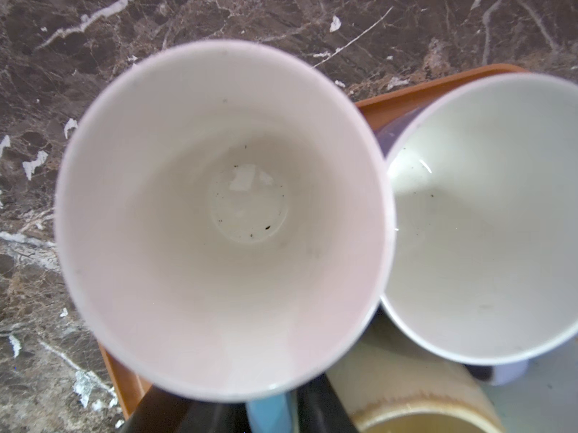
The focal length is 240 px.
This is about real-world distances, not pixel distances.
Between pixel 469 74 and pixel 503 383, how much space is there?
0.149m

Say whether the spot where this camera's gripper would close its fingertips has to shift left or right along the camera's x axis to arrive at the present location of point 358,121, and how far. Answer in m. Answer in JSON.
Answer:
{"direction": "right", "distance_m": 0.025}

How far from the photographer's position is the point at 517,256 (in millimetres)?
112

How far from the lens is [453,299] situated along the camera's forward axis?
113mm

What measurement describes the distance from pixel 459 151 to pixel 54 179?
24.0 cm

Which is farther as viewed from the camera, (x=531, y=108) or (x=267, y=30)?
(x=267, y=30)

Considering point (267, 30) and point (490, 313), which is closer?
point (490, 313)

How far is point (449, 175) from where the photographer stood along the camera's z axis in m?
0.143

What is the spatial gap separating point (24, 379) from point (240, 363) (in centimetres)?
22.7

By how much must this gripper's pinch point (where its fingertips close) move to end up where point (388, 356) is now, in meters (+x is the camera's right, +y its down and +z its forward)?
(0.050, 0.002, 0.009)

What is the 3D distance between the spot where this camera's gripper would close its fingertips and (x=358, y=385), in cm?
3.7

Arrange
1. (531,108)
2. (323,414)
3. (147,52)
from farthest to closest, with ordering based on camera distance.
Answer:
(147,52), (531,108), (323,414)

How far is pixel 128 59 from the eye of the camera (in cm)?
14.4

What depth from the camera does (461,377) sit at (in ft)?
0.345

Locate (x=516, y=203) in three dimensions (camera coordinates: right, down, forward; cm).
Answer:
(9.7, -0.5, 11.5)

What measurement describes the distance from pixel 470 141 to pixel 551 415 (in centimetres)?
11.4

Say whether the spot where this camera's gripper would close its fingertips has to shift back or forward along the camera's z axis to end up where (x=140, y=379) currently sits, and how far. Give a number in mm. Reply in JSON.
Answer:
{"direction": "forward", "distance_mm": 74}

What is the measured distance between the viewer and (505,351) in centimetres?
9.1

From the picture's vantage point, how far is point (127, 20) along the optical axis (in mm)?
141

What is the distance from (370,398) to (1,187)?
0.243 meters

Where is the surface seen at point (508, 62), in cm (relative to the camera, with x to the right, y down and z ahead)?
(13.7, -9.1, 16.8)

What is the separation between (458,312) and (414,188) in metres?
0.074

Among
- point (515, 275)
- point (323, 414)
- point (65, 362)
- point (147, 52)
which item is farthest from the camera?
point (65, 362)

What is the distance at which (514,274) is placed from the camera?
0.358 ft

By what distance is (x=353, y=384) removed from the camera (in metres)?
0.095

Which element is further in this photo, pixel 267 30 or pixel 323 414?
pixel 267 30

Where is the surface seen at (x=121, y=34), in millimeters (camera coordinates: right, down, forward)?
(-105, -106, 141)
